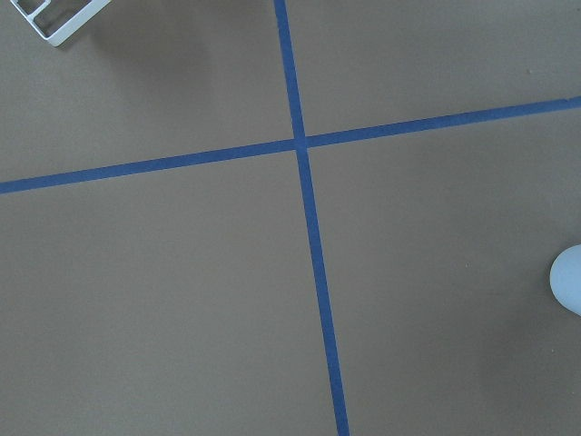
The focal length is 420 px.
Give the 3D distance separating the spot at column 326, row 345 and the spot at column 192, row 287. Use centimetres. 12.7 cm.
Does the gap between the lens and the spot at column 172, row 341 exceed 25 cm? (Y/N) Y.
Give me the depth of the spot at column 269, row 20. Use centimetres. 37.2 cm.
dist the spot at column 269, row 20 to the spot at column 398, row 128? Use centimetres. 14.8 cm.
What is the depth value of the spot at column 192, row 287? Use centimetres. 36.7 cm.
What depth does the camera see the spot at column 204, row 143 at? Use centimetres. 37.0 cm.
Calculate the distance from the spot at column 44, row 189 to the spot at column 204, row 143. Use centimetres. 14.8 cm.
Less than 46 cm from the camera: is that where the spot at column 326, row 345 is? (Y/N) Y.
